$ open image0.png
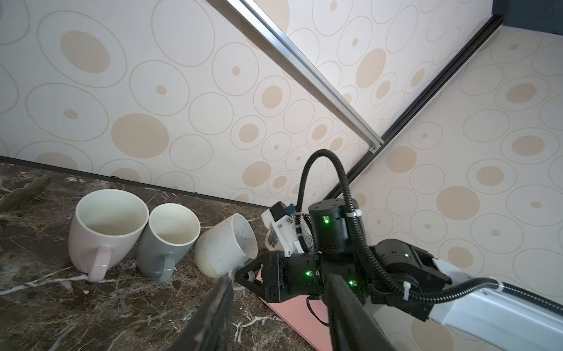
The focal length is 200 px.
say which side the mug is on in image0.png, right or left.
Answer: left
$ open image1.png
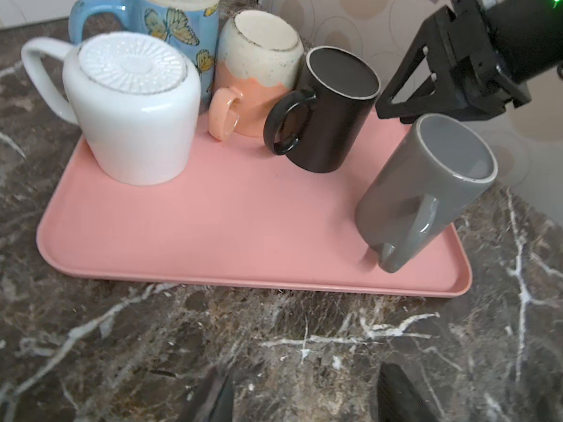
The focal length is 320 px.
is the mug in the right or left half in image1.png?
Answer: right
